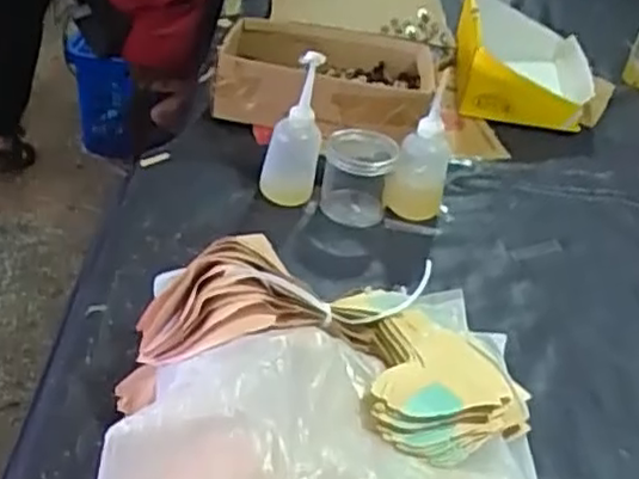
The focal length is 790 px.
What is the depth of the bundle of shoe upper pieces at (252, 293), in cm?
63.4
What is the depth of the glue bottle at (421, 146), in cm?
93.3
